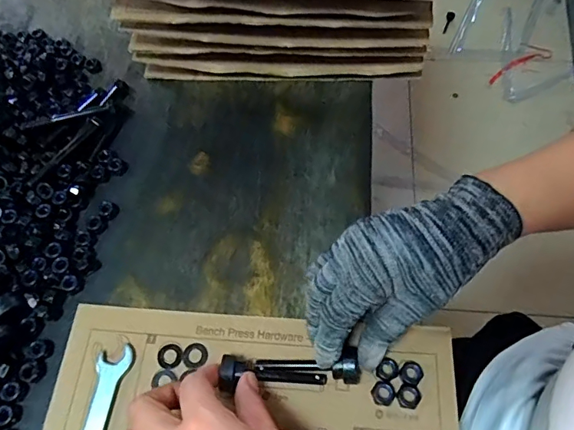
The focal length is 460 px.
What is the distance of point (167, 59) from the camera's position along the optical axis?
0.477 m

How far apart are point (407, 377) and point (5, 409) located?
30.4 centimetres

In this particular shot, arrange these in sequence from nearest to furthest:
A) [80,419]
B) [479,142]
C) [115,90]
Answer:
[80,419], [115,90], [479,142]

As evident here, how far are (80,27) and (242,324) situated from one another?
16.29 inches

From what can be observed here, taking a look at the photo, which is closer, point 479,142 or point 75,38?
point 75,38

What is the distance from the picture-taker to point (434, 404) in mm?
330

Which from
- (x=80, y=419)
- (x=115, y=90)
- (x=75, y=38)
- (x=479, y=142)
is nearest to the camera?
(x=80, y=419)

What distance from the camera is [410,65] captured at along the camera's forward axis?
0.460m

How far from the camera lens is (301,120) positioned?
0.467 meters

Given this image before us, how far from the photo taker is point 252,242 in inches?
16.02

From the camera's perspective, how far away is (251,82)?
0.494 m

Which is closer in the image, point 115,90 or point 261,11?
point 261,11

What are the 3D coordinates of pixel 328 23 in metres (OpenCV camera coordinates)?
(0.037, -0.173, 0.414)

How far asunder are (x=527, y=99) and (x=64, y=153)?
135.7 cm

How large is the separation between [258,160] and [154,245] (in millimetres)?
127

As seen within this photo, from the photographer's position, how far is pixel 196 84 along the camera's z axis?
498mm

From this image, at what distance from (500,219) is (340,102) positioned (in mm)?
231

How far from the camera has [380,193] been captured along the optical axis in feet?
4.069

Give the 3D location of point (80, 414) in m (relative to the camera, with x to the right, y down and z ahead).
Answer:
(-0.157, 0.152, 0.349)

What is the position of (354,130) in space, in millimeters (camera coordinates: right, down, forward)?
(67, -84, 456)

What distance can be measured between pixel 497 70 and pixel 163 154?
1.299 meters

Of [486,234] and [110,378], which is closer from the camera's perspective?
[486,234]

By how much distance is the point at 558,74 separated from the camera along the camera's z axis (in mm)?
1398
